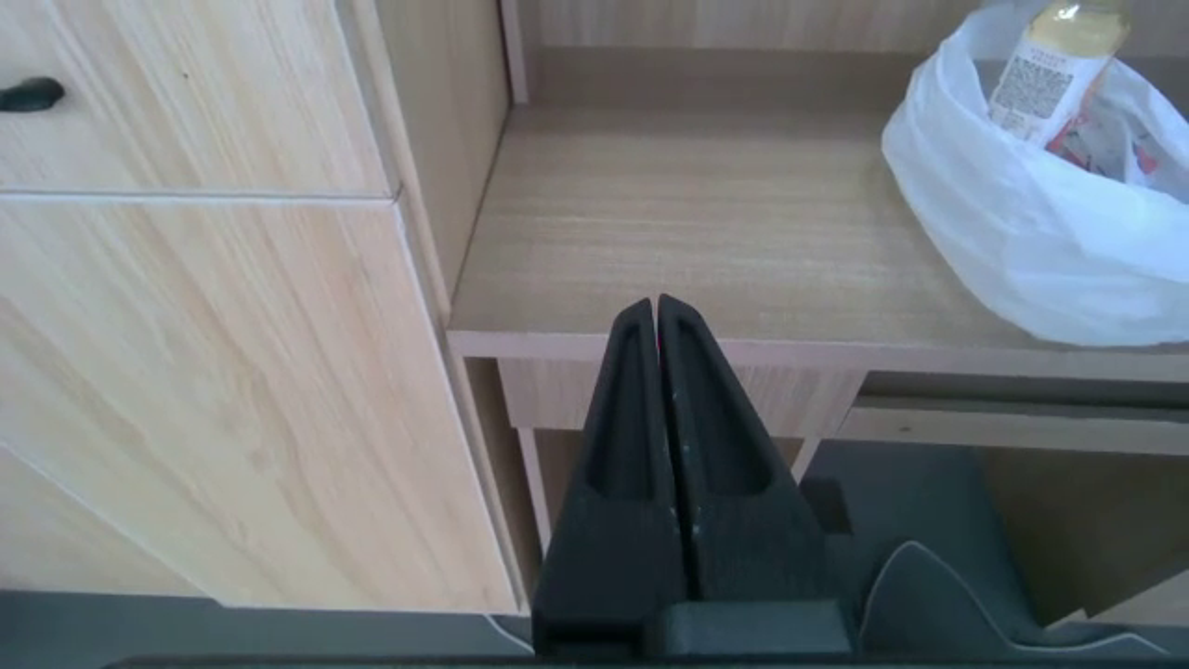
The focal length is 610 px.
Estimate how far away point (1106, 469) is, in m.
0.80
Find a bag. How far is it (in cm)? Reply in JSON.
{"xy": [1059, 238], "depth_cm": 38.7}
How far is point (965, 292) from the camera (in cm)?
46.3
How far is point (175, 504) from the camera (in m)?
0.61
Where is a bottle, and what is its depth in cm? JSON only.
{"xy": [1074, 36], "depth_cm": 44.7}
